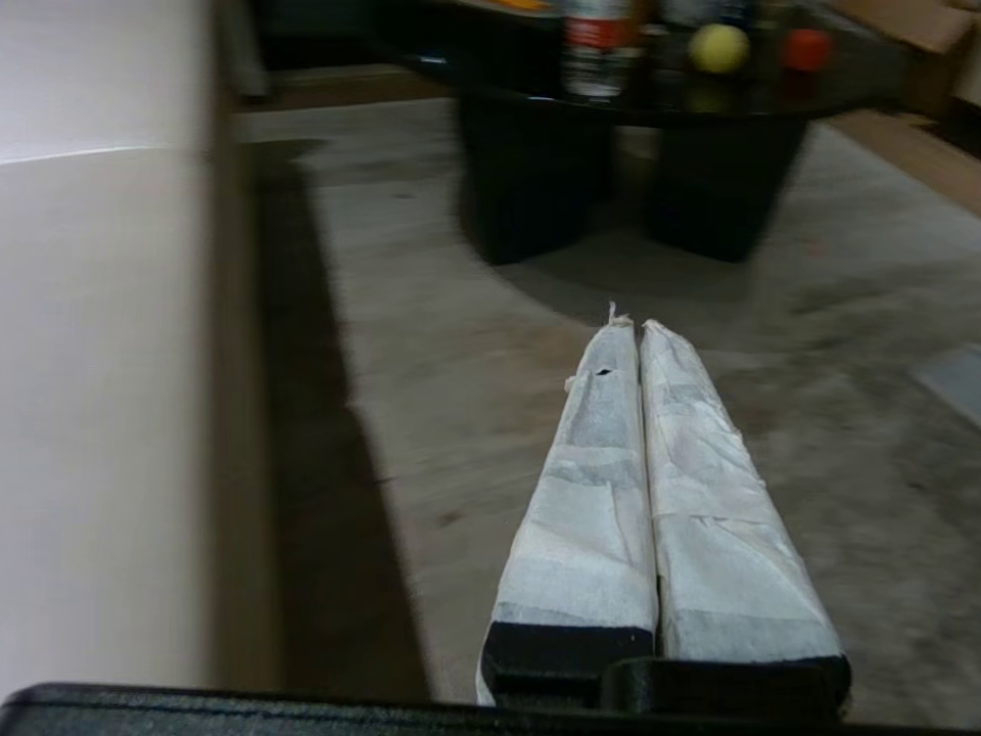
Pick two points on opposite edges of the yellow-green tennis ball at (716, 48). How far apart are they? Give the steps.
Actual size ≈ 8.3 cm
Opposite edges: (690, 48), (748, 48)
Apparent size = 748 - 690 = 58 px
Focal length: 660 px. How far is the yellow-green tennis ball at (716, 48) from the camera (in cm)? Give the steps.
Depth = focal length * actual size / apparent size = 660 * 8.3 / 58 = 94.4 cm
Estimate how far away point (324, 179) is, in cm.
155.6
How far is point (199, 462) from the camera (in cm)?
40.8
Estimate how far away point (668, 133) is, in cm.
125.8
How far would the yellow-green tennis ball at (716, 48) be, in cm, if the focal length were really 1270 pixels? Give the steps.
Depth = focal length * actual size / apparent size = 1270 * 8.3 / 58 = 181.7 cm
